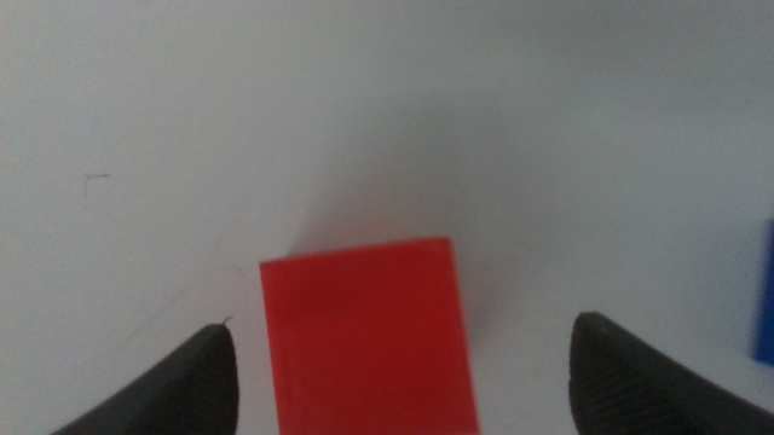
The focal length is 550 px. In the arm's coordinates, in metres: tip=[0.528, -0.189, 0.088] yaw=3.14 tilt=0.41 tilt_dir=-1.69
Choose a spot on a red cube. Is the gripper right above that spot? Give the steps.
Red cube: at (365, 332)
Going straight down, the gripper lands at: (401, 328)
Offset right in the picture ≈ -0.010 m
Offset up in the picture ≈ -0.001 m
Picture right, in the arm's axes = (cos(yaw), sin(yaw)) = (cos(3.14), sin(3.14)) = (-1.000, 0.002)
Picture up, in the arm's axes = (-sin(yaw), cos(yaw)) = (-0.002, -1.000)
Move = offset right × picture right + offset up × picture up = -0.010 × (-1.000, 0.002) + (-0.001) × (-0.002, -1.000) = (0.010, 0.001) m
Goal = tip + move = (0.528, -0.189) + (0.010, 0.001) = (0.538, -0.188) m
Distance to move = √(0.010² + 0.001²) = 0.010 m
Lined up (within 0.02 m)? 0.010 < 0.02, so yes
